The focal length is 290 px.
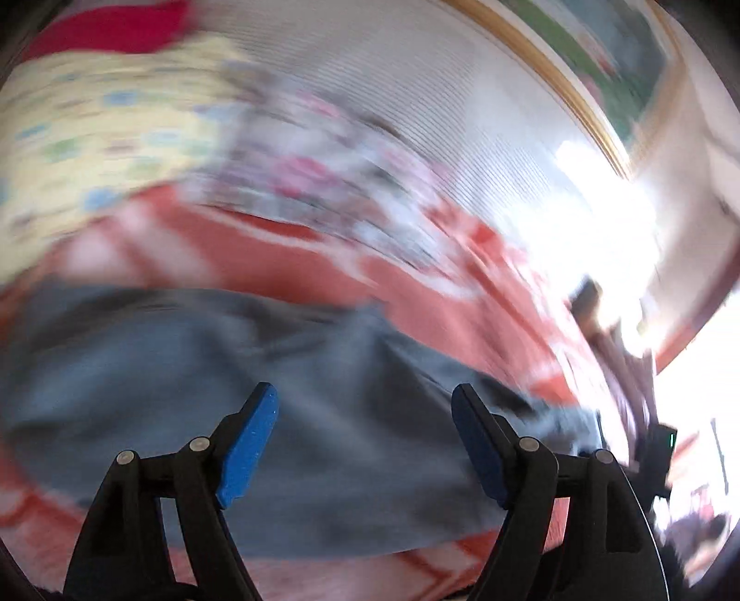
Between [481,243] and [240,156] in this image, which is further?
[481,243]

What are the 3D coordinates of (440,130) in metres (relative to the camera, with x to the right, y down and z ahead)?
(0.152, -0.360, 0.472)

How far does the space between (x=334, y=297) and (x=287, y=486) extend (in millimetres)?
222

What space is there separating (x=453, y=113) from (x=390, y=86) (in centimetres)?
13.9

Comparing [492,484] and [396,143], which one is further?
[396,143]

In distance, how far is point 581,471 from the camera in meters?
0.055

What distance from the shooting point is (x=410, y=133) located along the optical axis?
18.75 inches

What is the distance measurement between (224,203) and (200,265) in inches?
4.19

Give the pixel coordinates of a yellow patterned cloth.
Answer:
[93,134]

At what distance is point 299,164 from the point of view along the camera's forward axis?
34.6cm

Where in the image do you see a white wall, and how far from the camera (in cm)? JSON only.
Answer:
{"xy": [416, 93], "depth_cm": 41.0}

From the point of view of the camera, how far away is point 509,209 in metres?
0.636

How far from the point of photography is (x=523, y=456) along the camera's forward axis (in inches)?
2.52

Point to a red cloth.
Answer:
(115, 27)

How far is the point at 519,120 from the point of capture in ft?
1.558

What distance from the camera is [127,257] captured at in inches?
8.55

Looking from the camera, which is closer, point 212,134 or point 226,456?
point 226,456

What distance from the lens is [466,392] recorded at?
10.0cm

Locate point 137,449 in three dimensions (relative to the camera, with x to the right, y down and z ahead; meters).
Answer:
(-0.143, 0.088, 0.120)

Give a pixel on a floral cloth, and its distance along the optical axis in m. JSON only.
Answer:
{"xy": [323, 184], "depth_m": 0.367}

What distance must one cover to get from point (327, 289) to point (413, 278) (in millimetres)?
163
